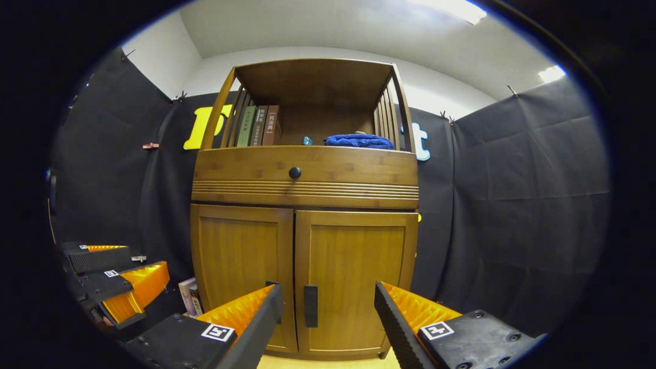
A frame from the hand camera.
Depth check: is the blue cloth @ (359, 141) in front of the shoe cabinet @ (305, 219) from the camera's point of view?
nope
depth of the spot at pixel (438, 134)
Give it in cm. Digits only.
112
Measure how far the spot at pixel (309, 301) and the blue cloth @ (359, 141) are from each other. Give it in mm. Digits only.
454
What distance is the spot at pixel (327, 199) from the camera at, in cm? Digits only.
38
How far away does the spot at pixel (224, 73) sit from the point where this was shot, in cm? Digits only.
106
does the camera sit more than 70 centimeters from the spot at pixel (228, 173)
nope
